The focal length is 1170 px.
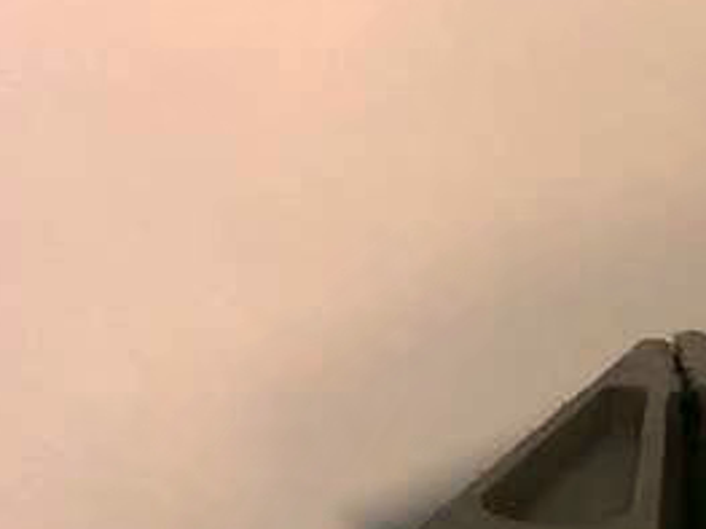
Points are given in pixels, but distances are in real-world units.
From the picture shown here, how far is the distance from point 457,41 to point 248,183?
0.373 feet

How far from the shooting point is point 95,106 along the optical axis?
512 mm

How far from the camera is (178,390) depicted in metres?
0.444

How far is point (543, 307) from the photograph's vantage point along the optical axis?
0.449 m

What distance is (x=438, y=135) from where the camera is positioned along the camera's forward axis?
19.45 inches

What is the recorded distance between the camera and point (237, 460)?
0.430 meters

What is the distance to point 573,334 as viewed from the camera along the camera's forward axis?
1.448ft

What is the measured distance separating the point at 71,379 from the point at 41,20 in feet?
0.573

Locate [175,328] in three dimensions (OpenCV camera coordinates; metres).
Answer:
(-0.062, 0.023, 0.457)

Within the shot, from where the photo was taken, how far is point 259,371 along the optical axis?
0.446 meters

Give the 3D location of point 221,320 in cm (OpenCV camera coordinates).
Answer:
(-4.6, 2.0, 45.7)

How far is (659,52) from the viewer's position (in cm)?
51.0

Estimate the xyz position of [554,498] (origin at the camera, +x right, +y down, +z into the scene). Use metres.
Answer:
(0.016, 0.018, 0.092)

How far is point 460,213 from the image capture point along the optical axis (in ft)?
1.555

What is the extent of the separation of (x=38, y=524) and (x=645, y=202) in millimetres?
252

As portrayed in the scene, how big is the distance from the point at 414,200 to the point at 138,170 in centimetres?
11.1
